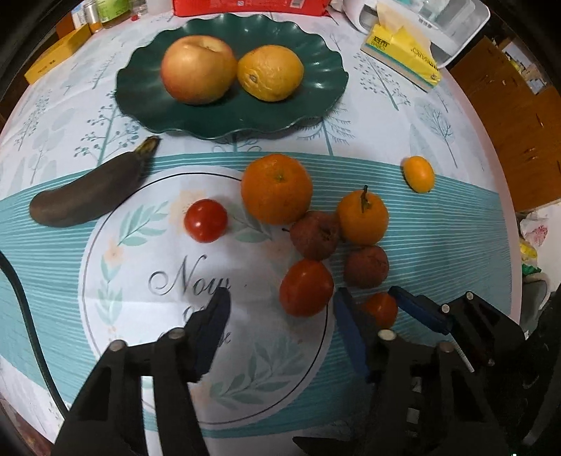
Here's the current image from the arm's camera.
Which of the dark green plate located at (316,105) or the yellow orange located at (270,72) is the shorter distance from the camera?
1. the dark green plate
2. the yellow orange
2.
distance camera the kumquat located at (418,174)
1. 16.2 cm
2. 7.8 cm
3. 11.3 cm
1.
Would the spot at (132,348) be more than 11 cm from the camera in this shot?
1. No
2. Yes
1.
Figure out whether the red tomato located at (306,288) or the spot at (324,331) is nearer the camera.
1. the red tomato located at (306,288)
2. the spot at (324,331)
1.
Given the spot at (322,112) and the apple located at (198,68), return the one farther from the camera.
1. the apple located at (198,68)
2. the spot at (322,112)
2.
